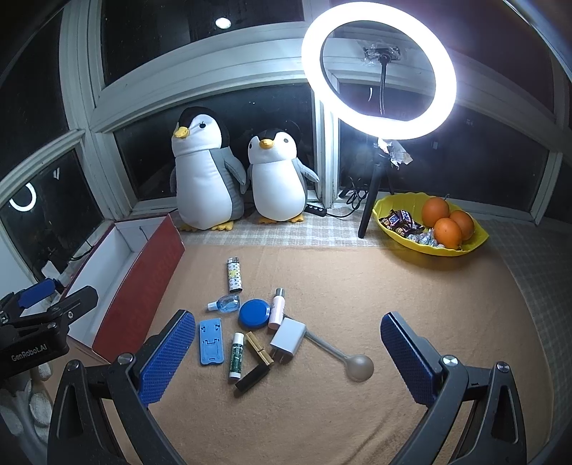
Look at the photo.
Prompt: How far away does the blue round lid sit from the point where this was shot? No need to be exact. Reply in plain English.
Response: The camera is 333 millimetres from the blue round lid.

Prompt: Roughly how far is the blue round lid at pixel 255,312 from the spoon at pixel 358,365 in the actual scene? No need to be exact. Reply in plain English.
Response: Roughly 175 millimetres.

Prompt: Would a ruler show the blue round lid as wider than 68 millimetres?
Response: nope

